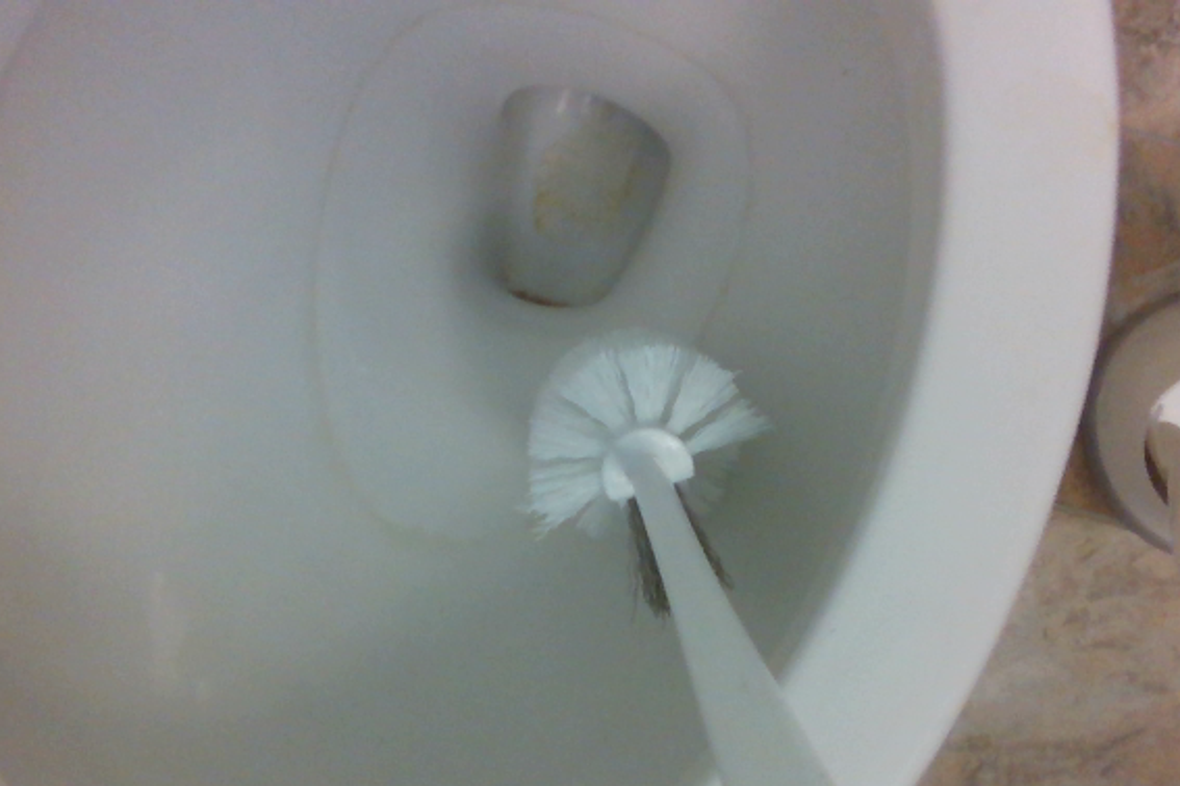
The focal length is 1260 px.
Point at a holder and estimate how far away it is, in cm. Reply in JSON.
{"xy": [1158, 446], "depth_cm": 60.0}
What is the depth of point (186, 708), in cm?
40.6
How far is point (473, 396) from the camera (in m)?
0.51
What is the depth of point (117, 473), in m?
0.43
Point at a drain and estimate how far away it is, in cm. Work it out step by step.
Pixel: (581, 188)
Edges: (564, 307), (591, 95)
Size in the image = √((591 - 564)² + (307 - 95)²) = 214 px
Physical size ≈ 9.4 cm
Depth = focal length · physical size / size in the image = 1260 · 9.4 / 214 = 55.3 cm
